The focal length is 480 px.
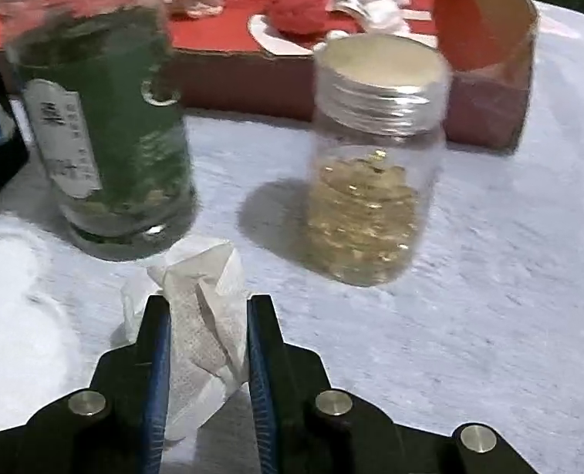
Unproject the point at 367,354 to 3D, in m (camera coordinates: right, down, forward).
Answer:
(0.025, 0.038, 0.149)

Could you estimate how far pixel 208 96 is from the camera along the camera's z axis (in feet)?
0.761

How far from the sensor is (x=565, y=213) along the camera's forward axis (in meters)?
0.192

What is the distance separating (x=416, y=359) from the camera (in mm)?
147

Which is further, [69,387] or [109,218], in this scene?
[109,218]

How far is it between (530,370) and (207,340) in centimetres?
10.7

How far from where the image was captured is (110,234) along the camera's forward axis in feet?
0.542

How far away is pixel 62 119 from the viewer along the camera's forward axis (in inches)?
5.08

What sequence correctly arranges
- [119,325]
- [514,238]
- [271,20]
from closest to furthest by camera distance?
[119,325] < [514,238] < [271,20]

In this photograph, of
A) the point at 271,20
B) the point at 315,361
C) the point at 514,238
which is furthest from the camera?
the point at 271,20

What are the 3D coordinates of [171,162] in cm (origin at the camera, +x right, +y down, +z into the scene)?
(-4.2, -2.6, 16.1)

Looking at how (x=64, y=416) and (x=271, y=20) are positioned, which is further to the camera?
(x=271, y=20)

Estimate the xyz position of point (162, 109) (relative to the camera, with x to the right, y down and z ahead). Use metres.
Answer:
(-0.041, -0.041, 0.146)

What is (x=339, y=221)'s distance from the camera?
154mm

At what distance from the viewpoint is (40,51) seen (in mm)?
115

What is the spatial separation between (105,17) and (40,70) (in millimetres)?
26

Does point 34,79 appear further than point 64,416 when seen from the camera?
Yes

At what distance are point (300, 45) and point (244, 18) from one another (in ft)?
0.211

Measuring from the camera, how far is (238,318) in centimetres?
12.0

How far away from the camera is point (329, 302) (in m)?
0.163

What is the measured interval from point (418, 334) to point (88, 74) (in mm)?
132

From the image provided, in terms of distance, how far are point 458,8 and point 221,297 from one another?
316 millimetres

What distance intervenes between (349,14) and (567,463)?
27.7 centimetres
